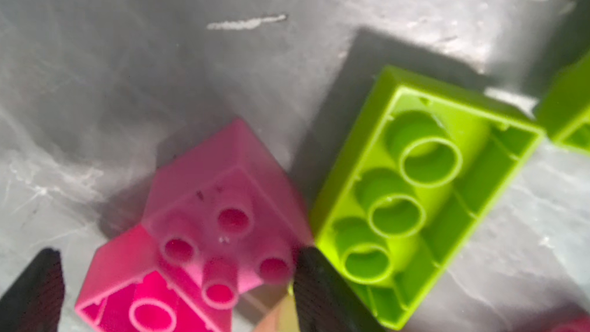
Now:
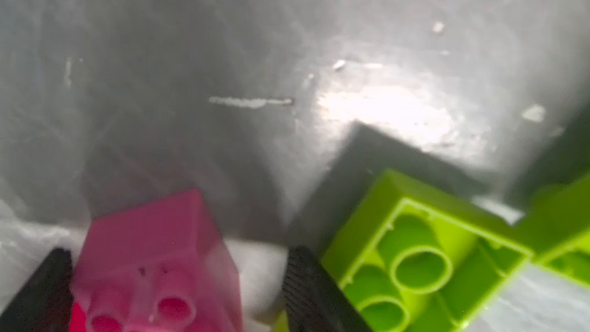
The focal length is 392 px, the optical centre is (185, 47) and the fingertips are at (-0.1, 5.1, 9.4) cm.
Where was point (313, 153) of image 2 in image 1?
[314, 66]
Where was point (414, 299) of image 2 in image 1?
[428, 193]
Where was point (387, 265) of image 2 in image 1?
[396, 162]
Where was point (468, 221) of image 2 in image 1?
[470, 104]
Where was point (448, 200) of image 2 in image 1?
[453, 89]
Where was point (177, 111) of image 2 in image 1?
[180, 42]
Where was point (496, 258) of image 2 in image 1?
[506, 141]
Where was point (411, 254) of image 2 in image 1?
[418, 146]
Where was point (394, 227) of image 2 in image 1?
[394, 118]
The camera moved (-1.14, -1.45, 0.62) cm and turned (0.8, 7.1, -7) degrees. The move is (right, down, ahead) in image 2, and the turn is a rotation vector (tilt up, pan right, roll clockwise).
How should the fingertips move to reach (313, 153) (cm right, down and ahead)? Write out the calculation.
Same point in image 1: (314, 66)
Lens distortion: small, but non-square pixels can throw off triangulation
Depth by eye ≈ 9.2 cm
Right of the camera ≈ 3.0 cm
Down from the camera ≈ 2.3 cm
From the fingertips = (right, down, depth) - fingertips = (3.0, 2.3, 9.2) - (-0.1, 5.1, 9.4) = (3.1, -2.8, -0.2) cm
If I closed now, would that point be between the fingertips? no
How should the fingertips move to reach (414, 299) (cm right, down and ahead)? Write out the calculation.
Same point in image 1: (428, 193)
Lens distortion: small, but non-square pixels can throw off triangulation
Depth by eye ≈ 9.1 cm
Right of the camera ≈ 5.4 cm
Down from the camera ≈ 5.5 cm
From the fingertips = (right, down, depth) - fingertips = (5.4, 5.5, 9.1) - (-0.1, 5.1, 9.4) = (5.5, 0.4, -0.3) cm
If I closed now, would that point be between the fingertips? no
